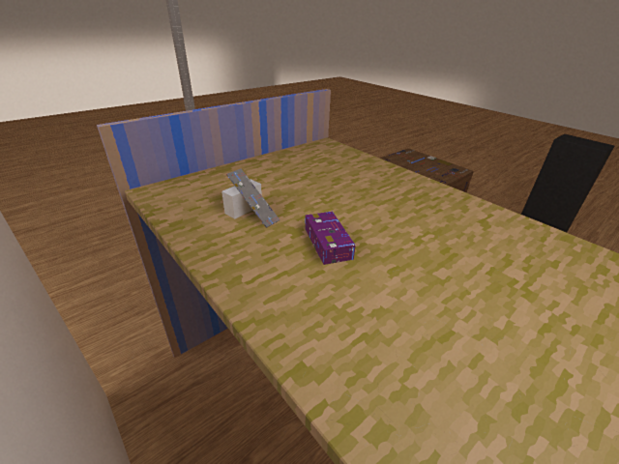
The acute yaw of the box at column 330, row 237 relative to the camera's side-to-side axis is 73°.
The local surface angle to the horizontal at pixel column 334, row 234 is 0°.
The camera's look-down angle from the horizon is 34°.
